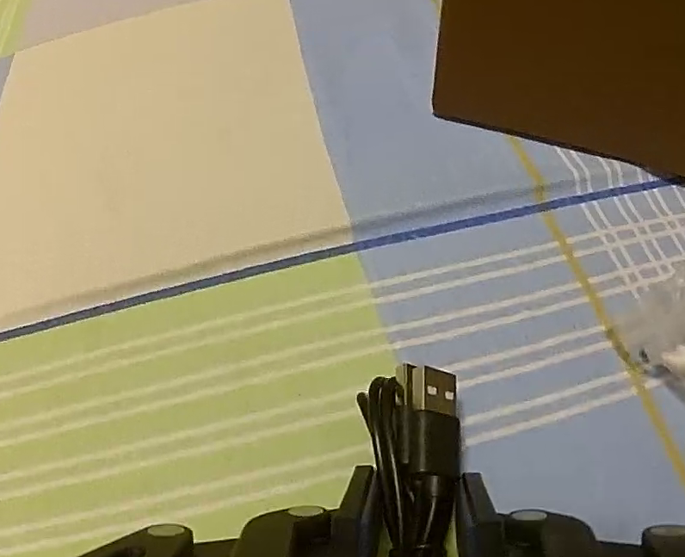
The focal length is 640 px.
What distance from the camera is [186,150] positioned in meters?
0.24

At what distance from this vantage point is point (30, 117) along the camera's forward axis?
26.0 centimetres

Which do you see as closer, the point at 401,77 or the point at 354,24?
the point at 401,77

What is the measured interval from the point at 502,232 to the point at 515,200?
0.02 meters

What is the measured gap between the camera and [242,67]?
270mm

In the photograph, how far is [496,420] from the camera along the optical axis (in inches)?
7.02

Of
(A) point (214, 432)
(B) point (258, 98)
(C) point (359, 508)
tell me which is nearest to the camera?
(C) point (359, 508)

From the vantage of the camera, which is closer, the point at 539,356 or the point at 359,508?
the point at 359,508

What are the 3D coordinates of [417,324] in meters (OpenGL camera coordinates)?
(0.023, -0.014, -0.198)

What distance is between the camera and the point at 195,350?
195 mm

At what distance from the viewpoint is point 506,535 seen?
0.10m

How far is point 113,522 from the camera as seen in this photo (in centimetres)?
16.4

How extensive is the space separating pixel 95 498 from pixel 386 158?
0.15m

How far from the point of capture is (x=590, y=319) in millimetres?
197

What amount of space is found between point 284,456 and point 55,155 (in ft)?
0.53

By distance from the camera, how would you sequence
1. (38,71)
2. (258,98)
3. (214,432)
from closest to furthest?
(214,432) < (258,98) < (38,71)

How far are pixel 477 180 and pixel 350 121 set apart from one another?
56mm

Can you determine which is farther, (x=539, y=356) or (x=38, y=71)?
(x=38, y=71)

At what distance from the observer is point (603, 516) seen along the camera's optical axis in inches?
6.26

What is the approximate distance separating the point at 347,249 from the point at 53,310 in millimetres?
103

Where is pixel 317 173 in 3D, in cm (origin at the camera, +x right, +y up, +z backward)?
(-0.9, 3.8, -23.3)

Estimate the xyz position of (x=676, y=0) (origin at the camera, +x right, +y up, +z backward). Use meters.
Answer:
(0.101, 0.090, -0.169)

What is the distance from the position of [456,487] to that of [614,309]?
9.4 centimetres
